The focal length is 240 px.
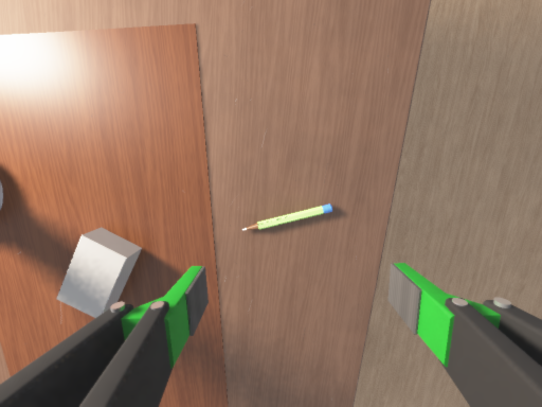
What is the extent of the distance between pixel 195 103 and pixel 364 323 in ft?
0.892

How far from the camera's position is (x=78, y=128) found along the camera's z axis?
222 millimetres

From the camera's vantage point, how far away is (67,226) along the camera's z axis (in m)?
0.241

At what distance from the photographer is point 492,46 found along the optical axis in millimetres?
933

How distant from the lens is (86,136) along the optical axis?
0.223 meters

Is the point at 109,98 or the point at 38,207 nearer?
the point at 109,98

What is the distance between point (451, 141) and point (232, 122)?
1125mm

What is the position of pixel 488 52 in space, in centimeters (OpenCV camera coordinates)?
(84.3, -58.4, 93.7)

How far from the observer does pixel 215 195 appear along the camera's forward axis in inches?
9.09

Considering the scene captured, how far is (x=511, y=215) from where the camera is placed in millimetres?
1053

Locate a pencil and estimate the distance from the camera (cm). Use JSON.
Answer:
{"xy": [291, 217], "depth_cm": 22.5}

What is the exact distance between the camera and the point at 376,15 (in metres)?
0.198

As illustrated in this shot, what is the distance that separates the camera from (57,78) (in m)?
0.215

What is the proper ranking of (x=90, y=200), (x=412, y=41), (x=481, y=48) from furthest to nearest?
(x=481, y=48) > (x=90, y=200) > (x=412, y=41)

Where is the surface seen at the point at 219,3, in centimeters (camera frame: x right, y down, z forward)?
(-4.2, -16.5, 20.0)

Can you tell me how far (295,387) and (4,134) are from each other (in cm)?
38.8

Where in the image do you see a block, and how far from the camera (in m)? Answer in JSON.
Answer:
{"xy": [97, 271], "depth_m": 0.221}

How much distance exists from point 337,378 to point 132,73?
366mm
